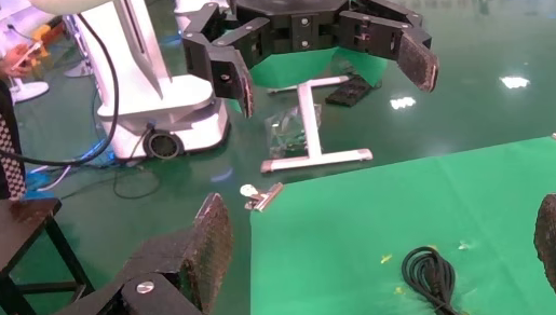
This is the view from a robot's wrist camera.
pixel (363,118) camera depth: 2.38 m
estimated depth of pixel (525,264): 0.56 m
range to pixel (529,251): 0.58 m
